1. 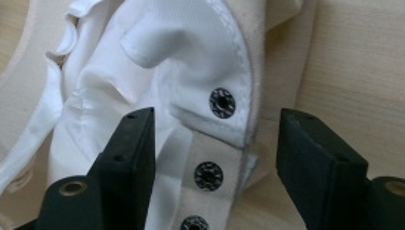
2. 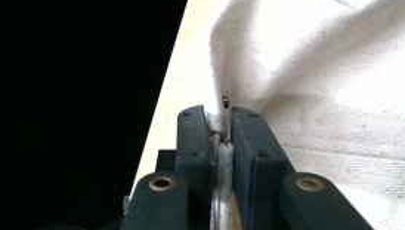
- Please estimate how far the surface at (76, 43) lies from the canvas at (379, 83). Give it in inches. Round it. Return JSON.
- {"answer_in": 42}
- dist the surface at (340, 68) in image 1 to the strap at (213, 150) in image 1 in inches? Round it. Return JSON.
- {"answer_in": 4}
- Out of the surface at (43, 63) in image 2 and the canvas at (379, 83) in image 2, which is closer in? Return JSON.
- {"answer": "canvas at (379, 83) in image 2"}
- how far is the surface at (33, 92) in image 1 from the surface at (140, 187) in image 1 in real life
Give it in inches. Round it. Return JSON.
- {"answer_in": 9}
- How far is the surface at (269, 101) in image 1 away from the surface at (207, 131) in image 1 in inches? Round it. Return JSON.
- {"answer_in": 2}
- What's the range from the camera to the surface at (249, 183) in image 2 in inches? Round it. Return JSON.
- {"answer_in": 3}
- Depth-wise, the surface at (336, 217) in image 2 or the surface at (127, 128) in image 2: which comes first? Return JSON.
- {"answer": "surface at (336, 217) in image 2"}
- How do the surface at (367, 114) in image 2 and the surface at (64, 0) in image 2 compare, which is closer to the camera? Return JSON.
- {"answer": "surface at (367, 114) in image 2"}
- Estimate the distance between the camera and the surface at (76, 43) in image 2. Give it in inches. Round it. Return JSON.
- {"answer_in": 43}
